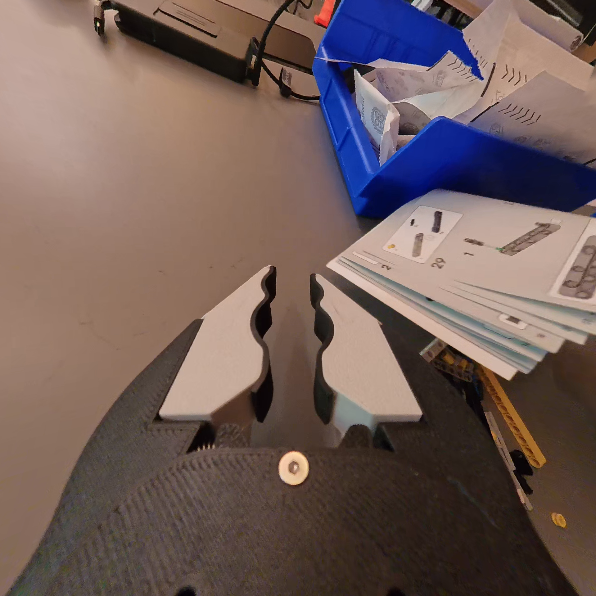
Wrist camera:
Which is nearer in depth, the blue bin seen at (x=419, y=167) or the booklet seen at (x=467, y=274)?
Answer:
Of the blue bin seen at (x=419, y=167) and the booklet seen at (x=467, y=274), the camera is closer to the booklet.
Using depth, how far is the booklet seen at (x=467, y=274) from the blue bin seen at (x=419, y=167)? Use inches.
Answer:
The segment joining the booklet seen at (x=467, y=274) and the blue bin seen at (x=419, y=167) has a length of 3.9 inches.
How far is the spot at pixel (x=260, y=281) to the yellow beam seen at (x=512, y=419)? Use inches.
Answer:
A string stretched from the spot at pixel (x=260, y=281) to the yellow beam seen at (x=512, y=419) would measure 9.1 inches.
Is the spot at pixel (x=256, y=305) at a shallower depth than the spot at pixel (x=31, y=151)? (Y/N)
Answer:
Y.
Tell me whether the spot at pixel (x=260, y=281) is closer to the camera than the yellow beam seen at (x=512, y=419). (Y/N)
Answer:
Y.
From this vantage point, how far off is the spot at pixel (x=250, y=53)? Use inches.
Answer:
From the look of it, the spot at pixel (x=250, y=53) is 11.0 inches from the camera.
